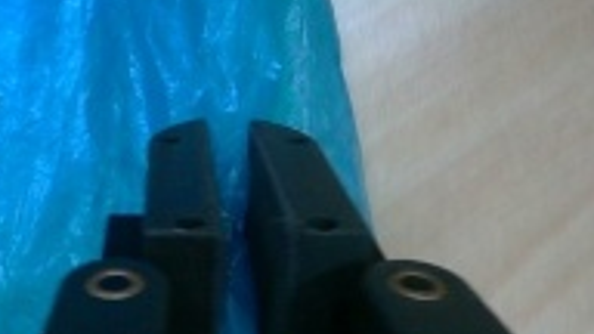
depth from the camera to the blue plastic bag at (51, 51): 12 centimeters.
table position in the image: (592, 20)
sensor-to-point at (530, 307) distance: 13 centimeters.
